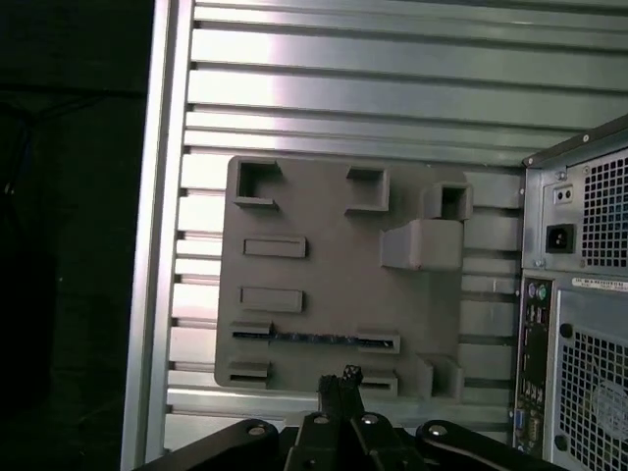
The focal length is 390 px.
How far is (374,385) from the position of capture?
33.1 cm

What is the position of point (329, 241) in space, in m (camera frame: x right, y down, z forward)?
(0.014, 0.002, 0.350)

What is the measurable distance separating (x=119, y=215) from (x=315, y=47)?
0.997 meters

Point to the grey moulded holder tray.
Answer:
(324, 266)

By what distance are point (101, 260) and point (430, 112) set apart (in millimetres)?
1104

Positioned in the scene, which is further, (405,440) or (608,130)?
(608,130)

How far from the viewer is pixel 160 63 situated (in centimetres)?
36.0

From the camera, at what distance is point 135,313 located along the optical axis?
0.353 m

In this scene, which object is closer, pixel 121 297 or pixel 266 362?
pixel 266 362

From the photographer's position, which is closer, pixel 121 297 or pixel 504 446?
pixel 504 446

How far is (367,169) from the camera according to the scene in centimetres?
31.5

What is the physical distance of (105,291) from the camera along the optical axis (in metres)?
1.152

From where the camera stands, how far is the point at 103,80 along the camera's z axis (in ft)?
3.872

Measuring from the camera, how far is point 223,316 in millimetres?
347

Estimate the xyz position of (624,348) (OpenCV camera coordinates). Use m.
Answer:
(0.187, 0.066, 0.231)

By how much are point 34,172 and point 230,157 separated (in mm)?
1125

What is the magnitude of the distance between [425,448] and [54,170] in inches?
53.78

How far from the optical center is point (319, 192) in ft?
1.152
